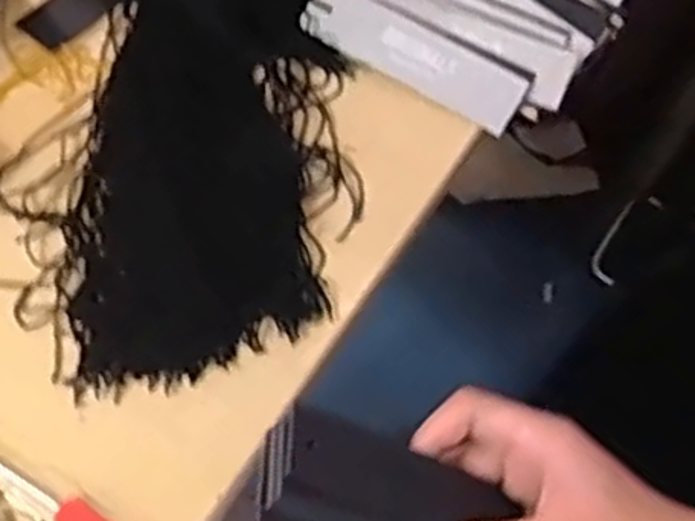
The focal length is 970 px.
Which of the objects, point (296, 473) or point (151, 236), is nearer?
point (296, 473)

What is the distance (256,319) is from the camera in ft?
1.50

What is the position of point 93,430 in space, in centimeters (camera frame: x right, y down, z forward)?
(-11.6, 7.7, 43.0)

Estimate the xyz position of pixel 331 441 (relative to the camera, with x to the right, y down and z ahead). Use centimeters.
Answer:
(-0.7, 7.1, 38.1)

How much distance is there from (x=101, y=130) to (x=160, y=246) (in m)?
0.08

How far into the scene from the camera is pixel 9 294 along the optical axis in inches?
17.96

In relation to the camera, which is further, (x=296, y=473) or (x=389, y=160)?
(x=389, y=160)

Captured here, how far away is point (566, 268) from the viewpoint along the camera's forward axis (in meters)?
1.28

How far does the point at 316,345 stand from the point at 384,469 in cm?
8.4

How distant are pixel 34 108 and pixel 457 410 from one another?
10.80 inches

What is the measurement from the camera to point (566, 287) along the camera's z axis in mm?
1282

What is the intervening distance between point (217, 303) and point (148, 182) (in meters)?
0.07

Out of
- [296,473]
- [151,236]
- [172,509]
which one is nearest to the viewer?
[296,473]

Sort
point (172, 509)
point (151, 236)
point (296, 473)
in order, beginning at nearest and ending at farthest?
point (296, 473), point (172, 509), point (151, 236)

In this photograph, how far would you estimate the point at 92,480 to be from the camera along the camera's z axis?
0.42 meters

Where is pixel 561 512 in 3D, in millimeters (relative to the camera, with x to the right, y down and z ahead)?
(87, 103, 401)

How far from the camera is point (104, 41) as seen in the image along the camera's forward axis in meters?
0.53

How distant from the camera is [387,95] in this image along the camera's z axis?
0.53 metres

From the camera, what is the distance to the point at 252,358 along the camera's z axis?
1.480ft

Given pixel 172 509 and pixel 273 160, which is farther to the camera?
pixel 273 160

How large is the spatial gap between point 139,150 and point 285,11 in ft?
0.40

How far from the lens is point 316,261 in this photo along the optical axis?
0.48 meters

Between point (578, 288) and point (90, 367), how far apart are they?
0.94 m
